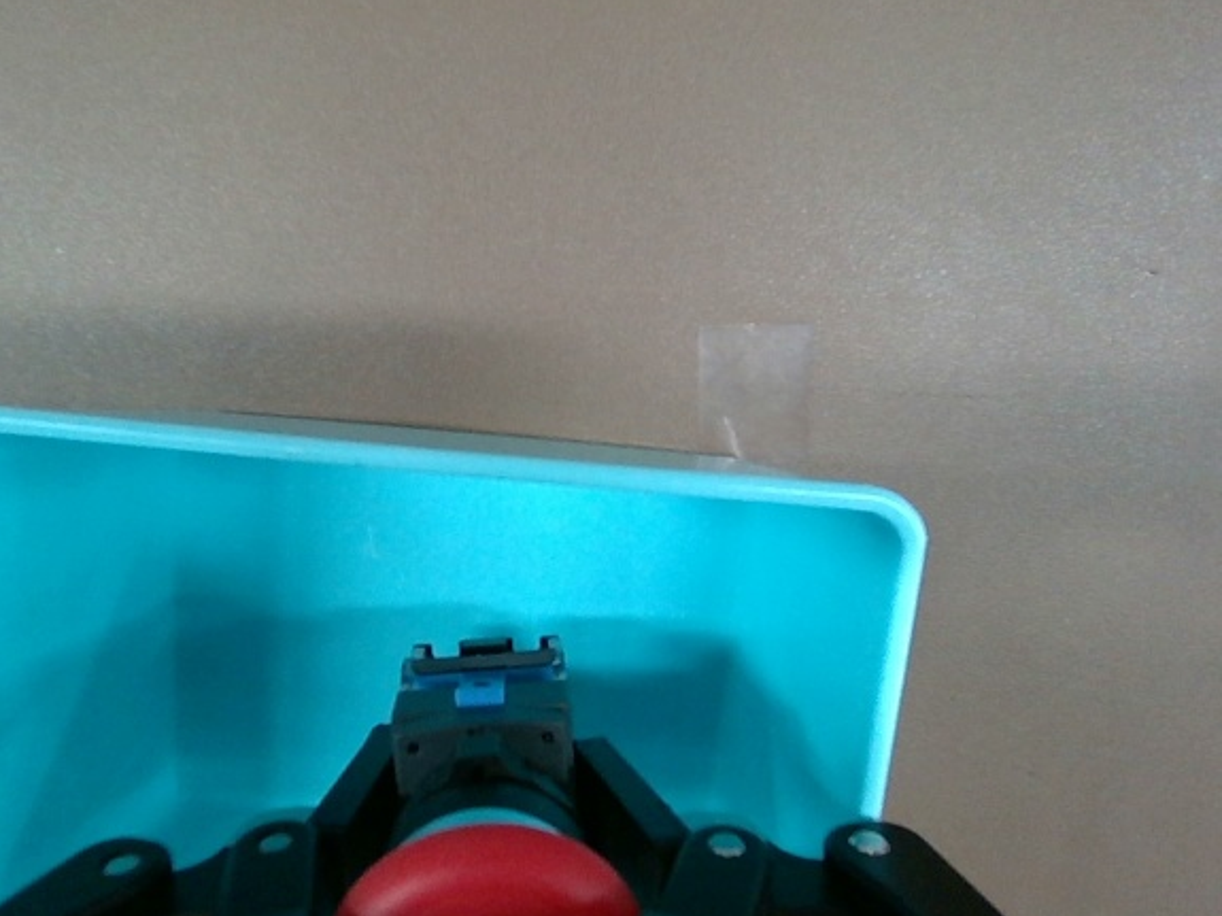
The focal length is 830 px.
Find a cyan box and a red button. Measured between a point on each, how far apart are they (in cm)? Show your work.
Cyan box: pixel (77, 581), depth ~ 14.9 cm
Red button: pixel (481, 908), depth ~ 9.6 cm
Gap across the image ~ 8.4 cm
Depth gap = 14.9 - 9.6 = 5.3 cm
Distance = sqrt(gap across the image**2 + depth gap**2) = sqrt(8.4**2 + 5.3**2) = 9.9 cm
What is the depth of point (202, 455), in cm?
17.7
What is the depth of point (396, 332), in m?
0.17
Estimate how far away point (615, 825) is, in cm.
12.3
